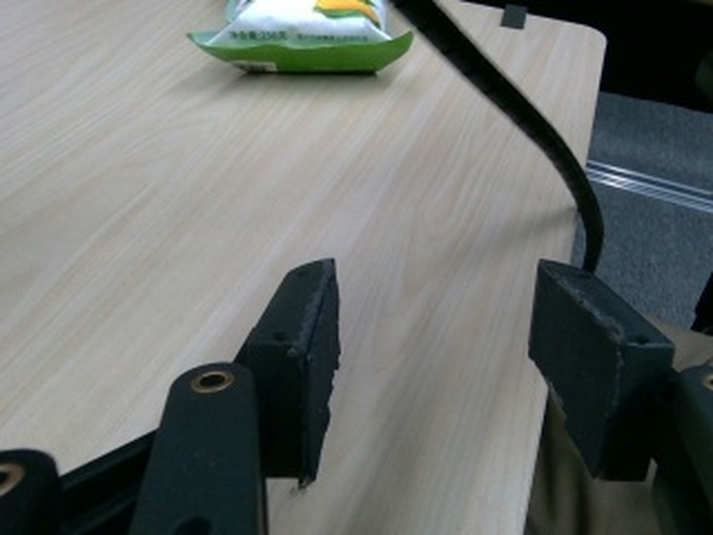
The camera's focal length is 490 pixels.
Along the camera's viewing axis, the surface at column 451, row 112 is 33.0 cm out.
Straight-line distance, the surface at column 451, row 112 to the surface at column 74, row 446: 28.2 cm.
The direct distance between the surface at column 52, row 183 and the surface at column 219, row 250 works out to 11.1 cm.
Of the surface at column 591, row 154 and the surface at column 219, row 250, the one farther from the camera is the surface at column 591, row 154.
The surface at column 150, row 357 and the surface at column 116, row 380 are 1.4 cm apart.
